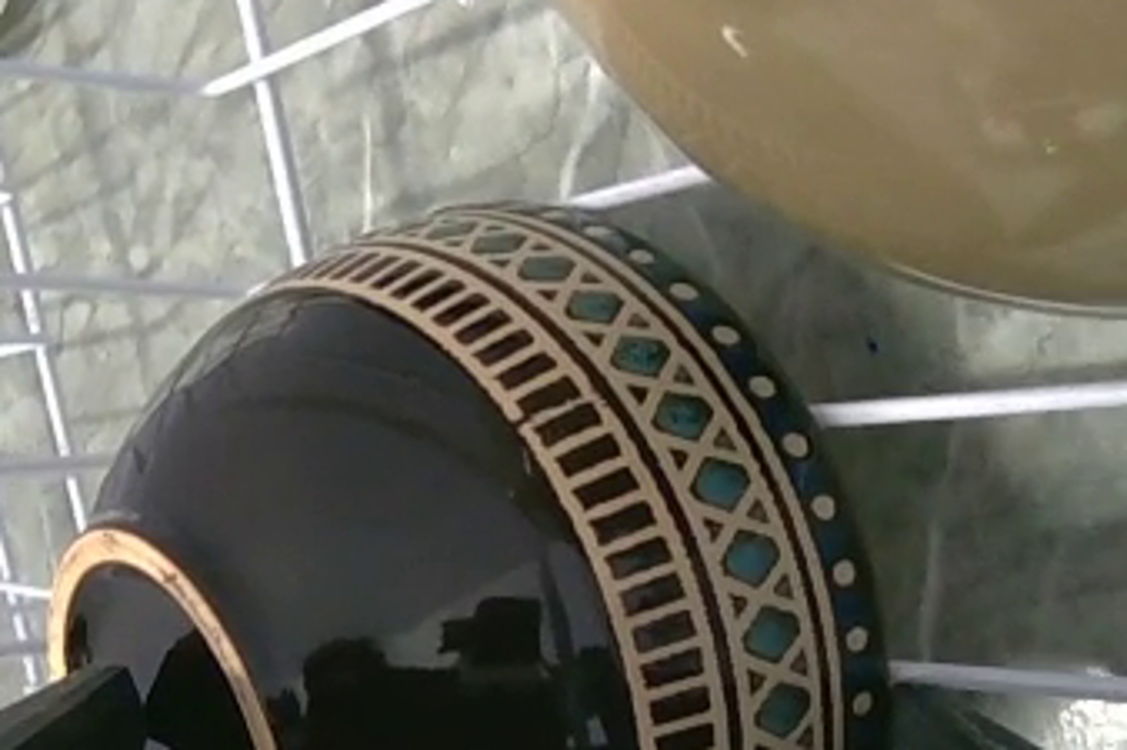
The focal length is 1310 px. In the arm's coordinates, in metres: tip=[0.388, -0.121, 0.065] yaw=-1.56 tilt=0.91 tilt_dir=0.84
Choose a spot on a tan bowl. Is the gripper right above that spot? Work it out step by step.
Tan bowl: at (1058, 25)
Where the gripper would land: (510, 706)
Offset right in the image ≈ 0.066 m
Offset up in the image ≈ 0.068 m
Image right, in the arm's axes = (cos(yaw), sin(yaw)) = (cos(-1.56), sin(-1.56)) = (0.011, -1.000)
Image up, in the arm's axes = (-sin(yaw), cos(yaw)) = (1.000, 0.011)
Move = offset right × image right + offset up × image up = 0.066 × (0.011, -1.000) + 0.068 × (1.000, 0.011) = (0.069, -0.065) m
Goal = tip + move = (0.388, -0.121) + (0.069, -0.065) = (0.457, -0.186) m
Distance to move = √(0.069² + (-0.065)²) = 0.095 m
Lined up (within 0.02 m)? 0.095 ≥ 0.02, so no
